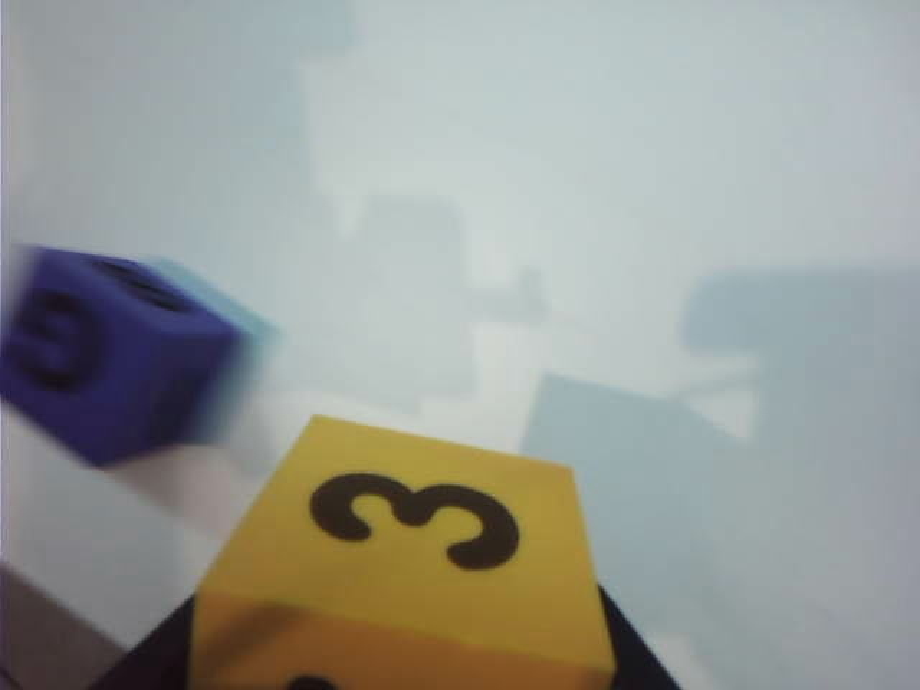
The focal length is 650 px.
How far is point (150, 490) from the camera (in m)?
0.257
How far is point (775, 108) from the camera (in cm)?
20.7
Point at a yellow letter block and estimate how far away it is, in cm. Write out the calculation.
Position in the image: (397, 561)
Edges: (222, 553), (588, 553)
Span in pixels = 588 − 222 = 366 px
Physical span ≈ 5.1 cm
Depth = focal length × physical span / span in pixels = 650 × 5.1 / 366 = 9.1 cm
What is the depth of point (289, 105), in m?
0.235
